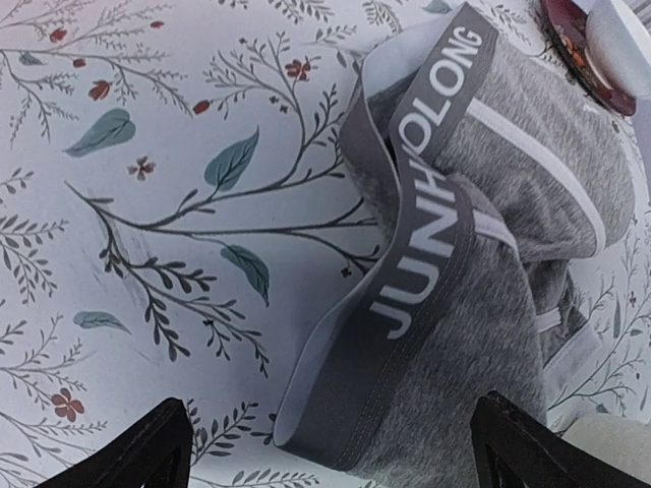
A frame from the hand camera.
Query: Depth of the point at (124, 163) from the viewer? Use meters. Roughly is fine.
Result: 0.12 meters.
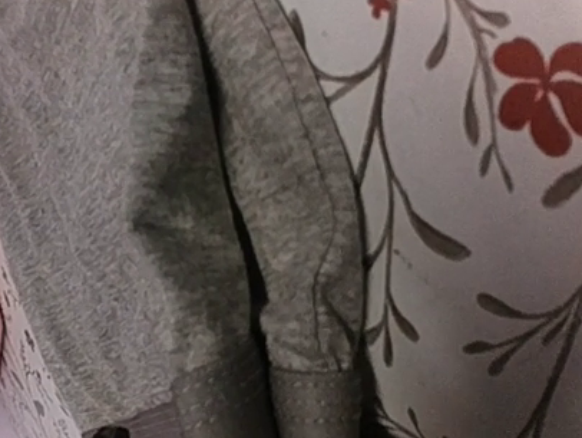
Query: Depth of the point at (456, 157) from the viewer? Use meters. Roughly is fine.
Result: 0.07 meters.
